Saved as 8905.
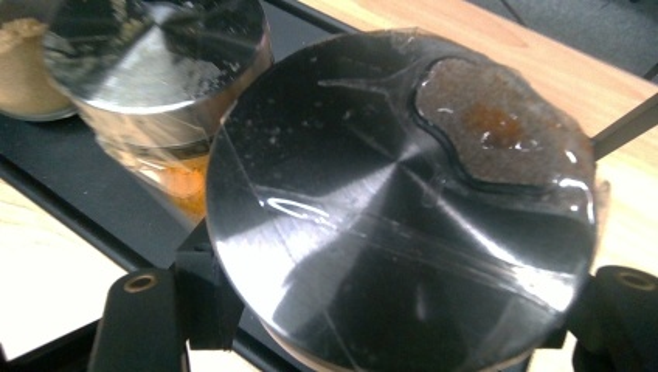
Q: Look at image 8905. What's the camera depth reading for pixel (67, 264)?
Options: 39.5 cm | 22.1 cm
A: 22.1 cm
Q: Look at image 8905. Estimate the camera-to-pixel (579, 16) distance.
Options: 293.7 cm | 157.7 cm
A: 157.7 cm
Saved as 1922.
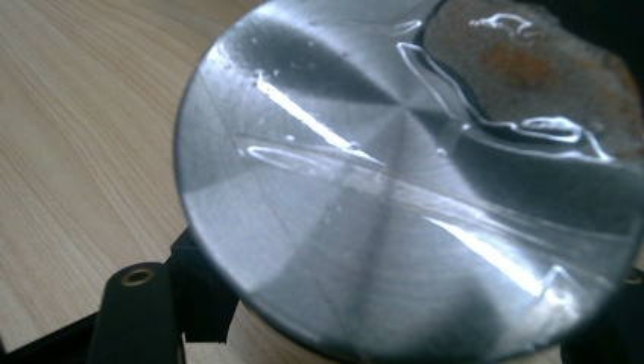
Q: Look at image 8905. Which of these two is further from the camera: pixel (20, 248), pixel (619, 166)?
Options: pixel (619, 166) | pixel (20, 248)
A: pixel (619, 166)
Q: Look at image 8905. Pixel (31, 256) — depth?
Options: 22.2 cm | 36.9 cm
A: 22.2 cm
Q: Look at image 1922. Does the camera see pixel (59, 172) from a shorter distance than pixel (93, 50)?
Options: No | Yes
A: Yes
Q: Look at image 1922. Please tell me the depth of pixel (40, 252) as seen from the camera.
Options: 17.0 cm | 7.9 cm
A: 17.0 cm
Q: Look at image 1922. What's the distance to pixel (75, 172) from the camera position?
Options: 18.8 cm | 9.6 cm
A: 18.8 cm
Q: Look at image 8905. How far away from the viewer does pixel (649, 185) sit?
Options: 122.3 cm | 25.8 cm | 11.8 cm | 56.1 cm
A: 25.8 cm
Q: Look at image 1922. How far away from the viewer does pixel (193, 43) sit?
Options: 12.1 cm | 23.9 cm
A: 23.9 cm
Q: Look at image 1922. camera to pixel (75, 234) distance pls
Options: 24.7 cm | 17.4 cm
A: 17.4 cm
